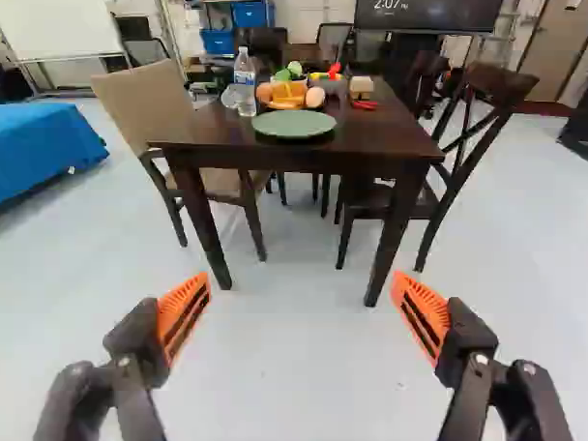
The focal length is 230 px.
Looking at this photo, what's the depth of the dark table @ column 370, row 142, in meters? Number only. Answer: 0.618
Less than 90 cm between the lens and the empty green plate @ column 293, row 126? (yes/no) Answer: Yes
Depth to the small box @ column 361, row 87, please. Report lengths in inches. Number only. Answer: 38.2
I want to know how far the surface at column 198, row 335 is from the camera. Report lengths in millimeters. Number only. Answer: 929
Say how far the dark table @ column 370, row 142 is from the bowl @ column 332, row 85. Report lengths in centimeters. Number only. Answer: 54.6
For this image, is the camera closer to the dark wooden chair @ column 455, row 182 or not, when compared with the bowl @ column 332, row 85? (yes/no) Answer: Yes
